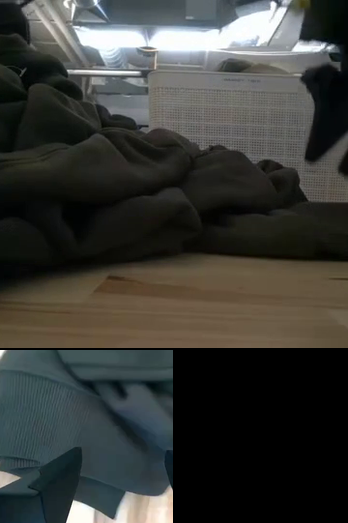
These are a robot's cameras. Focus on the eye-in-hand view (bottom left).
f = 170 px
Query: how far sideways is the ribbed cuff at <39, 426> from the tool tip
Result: left: 6.2 cm
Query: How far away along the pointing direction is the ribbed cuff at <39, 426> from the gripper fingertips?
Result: 2.8 cm
